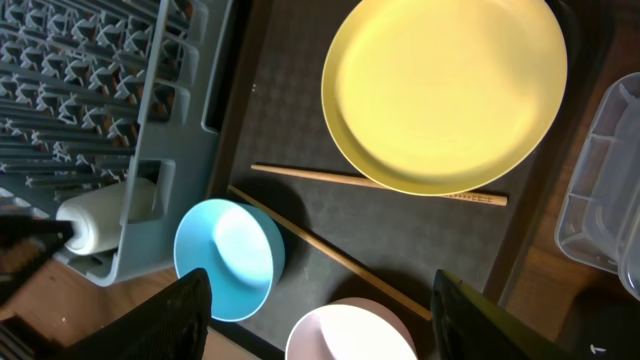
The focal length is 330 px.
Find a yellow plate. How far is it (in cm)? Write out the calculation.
Position in the image: (445, 74)
Endpoints: (322, 97), (561, 97)
Apparent span = 561 - 322 = 239 px
True span ≈ 18.3 cm
Depth = focal length × true span / apparent span = 330 × 18.3 / 239 = 25.3 cm
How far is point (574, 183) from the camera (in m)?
0.239
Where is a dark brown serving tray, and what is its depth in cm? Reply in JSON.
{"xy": [412, 235], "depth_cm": 29.0}
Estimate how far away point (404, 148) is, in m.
0.287
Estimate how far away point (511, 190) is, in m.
0.258
